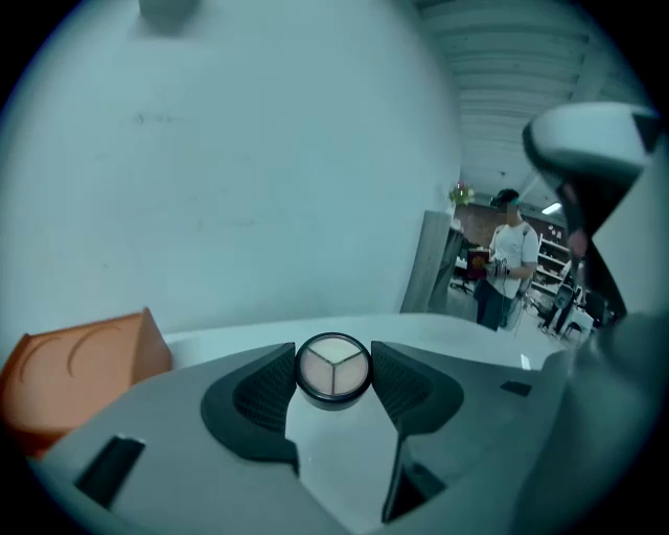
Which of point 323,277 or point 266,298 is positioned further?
point 323,277

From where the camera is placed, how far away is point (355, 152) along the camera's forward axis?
0.32 m

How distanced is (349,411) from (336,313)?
32.9 cm

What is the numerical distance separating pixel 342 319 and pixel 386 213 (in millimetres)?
367

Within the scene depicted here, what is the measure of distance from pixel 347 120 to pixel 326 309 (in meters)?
0.47

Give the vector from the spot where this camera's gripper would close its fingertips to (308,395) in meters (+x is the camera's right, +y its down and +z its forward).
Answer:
(-0.023, 0.021, -0.033)

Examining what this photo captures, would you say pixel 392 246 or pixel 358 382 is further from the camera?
pixel 392 246

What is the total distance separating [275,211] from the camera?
25.7 centimetres

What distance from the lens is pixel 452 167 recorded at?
2.845ft

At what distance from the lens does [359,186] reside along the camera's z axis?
0.37 m

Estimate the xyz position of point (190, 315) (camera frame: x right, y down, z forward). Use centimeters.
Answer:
(-23.9, 8.0, 20.4)

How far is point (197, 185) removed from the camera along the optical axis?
164 mm

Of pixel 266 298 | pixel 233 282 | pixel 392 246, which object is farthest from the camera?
pixel 392 246

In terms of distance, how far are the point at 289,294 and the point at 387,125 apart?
0.54 meters

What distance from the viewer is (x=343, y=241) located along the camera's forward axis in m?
0.39

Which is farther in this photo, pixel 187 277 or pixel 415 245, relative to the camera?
pixel 415 245

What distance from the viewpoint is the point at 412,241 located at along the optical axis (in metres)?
0.69

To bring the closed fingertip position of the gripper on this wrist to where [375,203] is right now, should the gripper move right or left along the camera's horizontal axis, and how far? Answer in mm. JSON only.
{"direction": "right", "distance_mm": 112}

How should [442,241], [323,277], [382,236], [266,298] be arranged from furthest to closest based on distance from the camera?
[442,241] → [382,236] → [323,277] → [266,298]

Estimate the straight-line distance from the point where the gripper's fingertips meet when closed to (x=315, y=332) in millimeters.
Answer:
150

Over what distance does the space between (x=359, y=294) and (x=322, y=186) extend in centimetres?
34.9

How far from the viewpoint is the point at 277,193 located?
0.25 meters

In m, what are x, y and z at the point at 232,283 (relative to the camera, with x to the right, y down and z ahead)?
(-0.174, 0.028, 0.243)

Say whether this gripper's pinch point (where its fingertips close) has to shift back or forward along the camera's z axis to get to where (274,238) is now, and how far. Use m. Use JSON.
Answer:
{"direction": "forward", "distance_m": 0.163}

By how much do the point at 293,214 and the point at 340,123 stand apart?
229 mm

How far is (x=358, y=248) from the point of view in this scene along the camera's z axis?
44.0cm

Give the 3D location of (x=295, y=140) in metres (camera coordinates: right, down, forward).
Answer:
(-0.068, -0.224, 0.231)
